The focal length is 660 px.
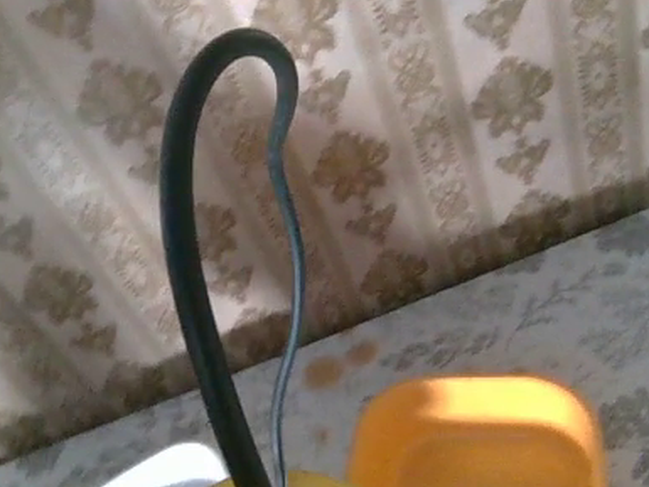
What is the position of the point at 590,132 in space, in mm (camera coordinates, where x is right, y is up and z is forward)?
(228, 96, 590)

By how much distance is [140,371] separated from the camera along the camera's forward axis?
25.42 inches

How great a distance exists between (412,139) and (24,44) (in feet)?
1.006

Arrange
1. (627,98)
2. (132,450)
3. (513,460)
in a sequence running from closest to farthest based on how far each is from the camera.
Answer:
(513,460), (627,98), (132,450)

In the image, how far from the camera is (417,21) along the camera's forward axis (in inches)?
19.54

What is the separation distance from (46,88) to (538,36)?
1.227 feet

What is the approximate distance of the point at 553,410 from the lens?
0.470 metres

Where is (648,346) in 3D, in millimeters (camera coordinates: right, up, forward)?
(250, -80, 529)

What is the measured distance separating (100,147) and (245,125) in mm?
114

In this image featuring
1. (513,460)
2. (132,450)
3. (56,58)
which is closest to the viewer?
(56,58)

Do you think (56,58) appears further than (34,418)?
No

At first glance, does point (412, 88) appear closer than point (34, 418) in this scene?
Yes

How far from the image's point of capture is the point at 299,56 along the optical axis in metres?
0.492

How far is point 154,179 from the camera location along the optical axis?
525 mm

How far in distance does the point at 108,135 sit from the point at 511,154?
33.8 cm

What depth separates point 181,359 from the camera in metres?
0.647

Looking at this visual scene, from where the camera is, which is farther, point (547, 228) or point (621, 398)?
point (547, 228)

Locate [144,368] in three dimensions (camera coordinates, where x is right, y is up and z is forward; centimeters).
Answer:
(-18.1, -12.5, 64.3)

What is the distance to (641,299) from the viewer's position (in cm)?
56.2

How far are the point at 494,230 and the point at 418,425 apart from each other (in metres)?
0.213

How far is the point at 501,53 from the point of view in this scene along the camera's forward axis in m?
0.526

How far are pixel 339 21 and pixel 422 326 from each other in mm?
283

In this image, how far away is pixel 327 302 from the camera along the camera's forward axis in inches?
25.33
